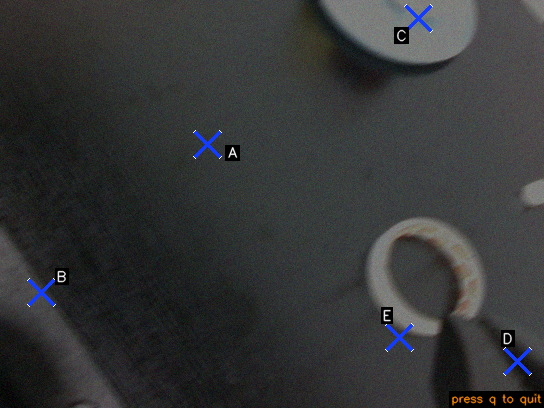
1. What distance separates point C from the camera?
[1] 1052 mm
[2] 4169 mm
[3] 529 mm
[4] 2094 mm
3
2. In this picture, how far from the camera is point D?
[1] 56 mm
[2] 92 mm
2
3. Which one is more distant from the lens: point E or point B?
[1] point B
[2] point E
2
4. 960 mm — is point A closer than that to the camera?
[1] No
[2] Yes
2
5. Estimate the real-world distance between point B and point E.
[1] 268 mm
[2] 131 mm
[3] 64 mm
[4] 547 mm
1
